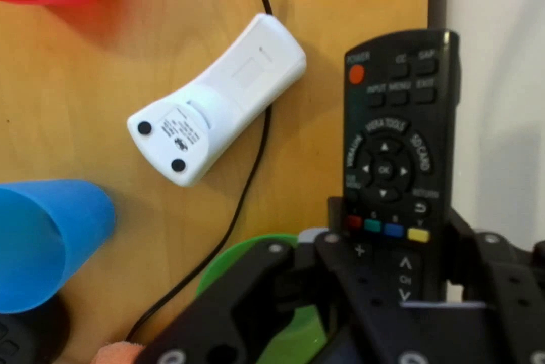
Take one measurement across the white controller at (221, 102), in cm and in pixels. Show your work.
Real span ≈ 13.1 cm
Edges: (148, 161), (296, 42)
Apparent span = √((296 − 148)² + (161 − 42)²) = 190 px
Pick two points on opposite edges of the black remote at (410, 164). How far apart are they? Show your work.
Real span ≈ 4.4 cm
Edges: (343, 164), (452, 165)
Apparent span = √((452 − 343)² + (165 − 164)²) = 109 px
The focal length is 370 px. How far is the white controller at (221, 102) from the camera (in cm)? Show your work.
Depth = focal length × real span / apparent span = 370 × 13.1 / 190 = 25.5 cm
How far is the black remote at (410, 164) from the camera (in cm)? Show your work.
Depth = focal length × real span / apparent span = 370 × 4.4 / 109 = 14.9 cm
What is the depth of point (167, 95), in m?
0.258
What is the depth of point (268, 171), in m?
0.302
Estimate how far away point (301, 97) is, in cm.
29.4
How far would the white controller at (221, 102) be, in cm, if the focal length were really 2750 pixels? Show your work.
Depth = focal length × real span / apparent span = 2750 × 13.1 / 190 = 189.6 cm
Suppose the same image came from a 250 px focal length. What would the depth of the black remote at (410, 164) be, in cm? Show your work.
Depth = focal length × real span / apparent span = 250 × 4.4 / 109 = 10.1 cm
